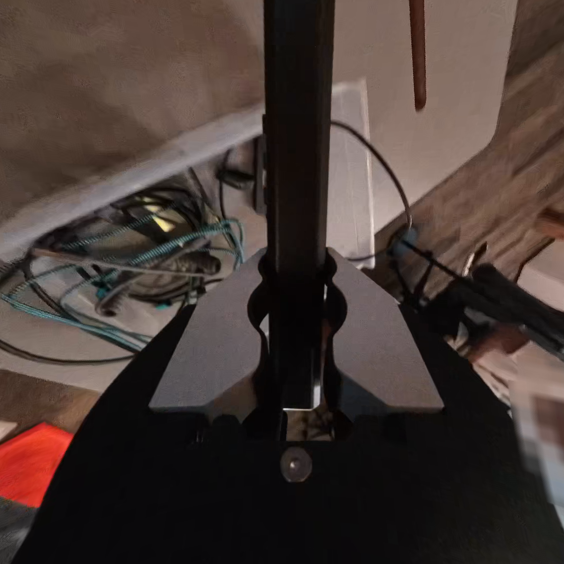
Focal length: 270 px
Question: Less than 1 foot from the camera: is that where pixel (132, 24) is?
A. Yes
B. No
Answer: A

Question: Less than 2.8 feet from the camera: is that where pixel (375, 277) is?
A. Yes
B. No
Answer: B

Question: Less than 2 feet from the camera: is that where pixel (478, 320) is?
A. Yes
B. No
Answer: B

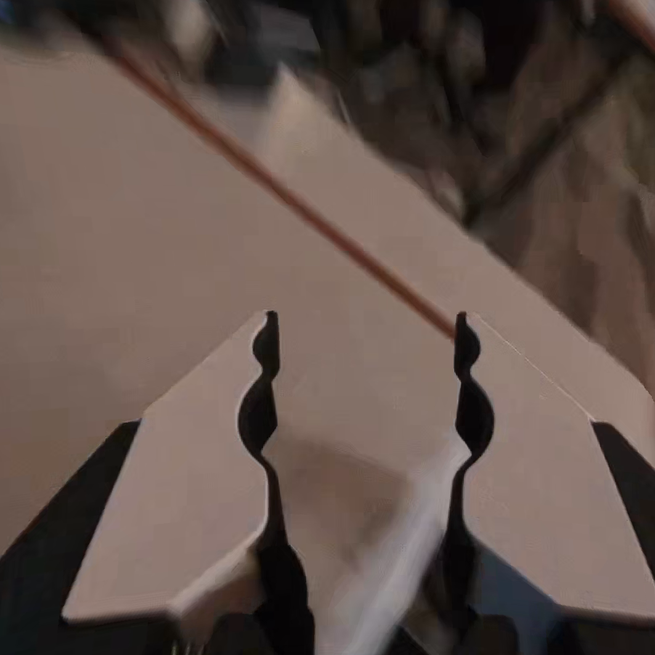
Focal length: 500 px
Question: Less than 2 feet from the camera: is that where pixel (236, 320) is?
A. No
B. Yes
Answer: B

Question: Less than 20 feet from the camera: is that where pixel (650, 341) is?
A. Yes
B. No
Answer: A

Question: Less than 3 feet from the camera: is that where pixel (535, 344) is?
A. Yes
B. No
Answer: A

